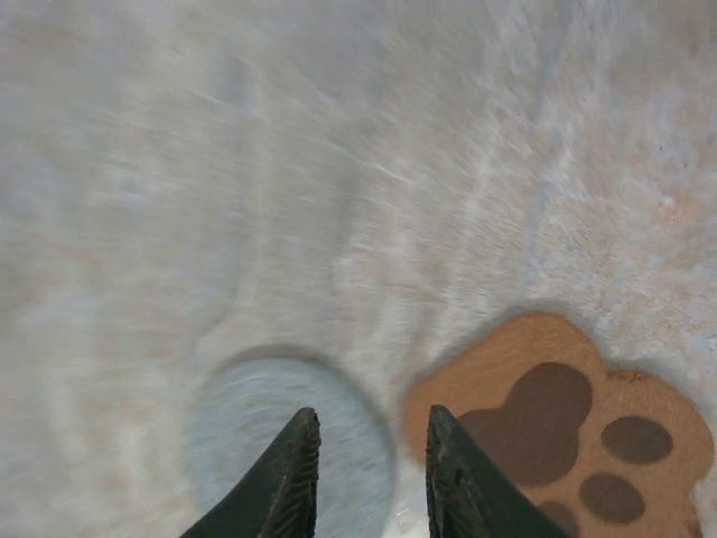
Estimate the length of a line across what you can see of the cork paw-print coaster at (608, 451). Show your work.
True span ≈ 10.7 cm
Edges: (443, 366), (692, 488)
Span in the image = √((692 − 443)² + (488 − 366)²) = 277 px
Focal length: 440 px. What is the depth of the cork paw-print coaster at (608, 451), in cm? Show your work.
Distance from the camera = focal length × true span / span in the image = 440 × 10.7 / 277 = 17.0 cm
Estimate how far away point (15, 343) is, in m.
0.251
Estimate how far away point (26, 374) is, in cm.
25.1
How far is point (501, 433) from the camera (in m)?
0.185
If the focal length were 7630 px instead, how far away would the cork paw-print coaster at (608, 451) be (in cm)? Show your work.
Distance from the camera = focal length × true span / span in the image = 7630 × 10.7 / 277 = 294.7 cm
